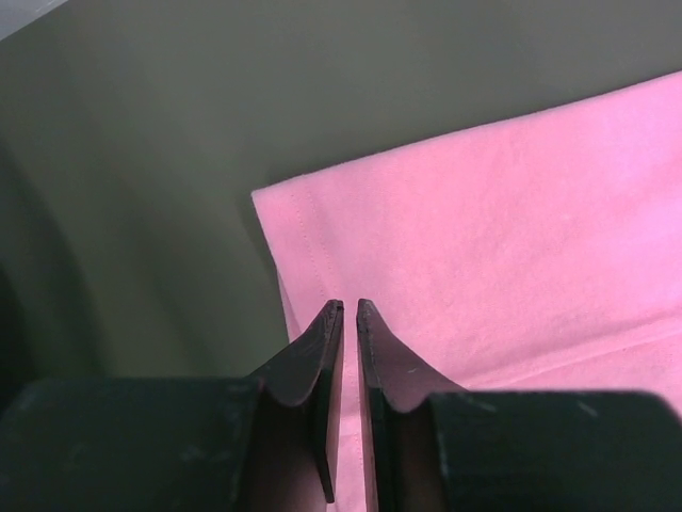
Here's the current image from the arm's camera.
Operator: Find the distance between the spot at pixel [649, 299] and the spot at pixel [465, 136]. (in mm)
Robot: 106
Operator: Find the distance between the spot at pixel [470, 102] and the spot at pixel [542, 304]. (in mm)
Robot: 94
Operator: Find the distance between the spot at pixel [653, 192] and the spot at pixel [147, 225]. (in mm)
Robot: 226
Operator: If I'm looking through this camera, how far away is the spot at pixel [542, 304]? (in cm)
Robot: 18.0
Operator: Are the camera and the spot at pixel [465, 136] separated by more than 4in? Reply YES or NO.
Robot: YES
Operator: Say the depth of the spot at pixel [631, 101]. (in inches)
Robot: 6.9
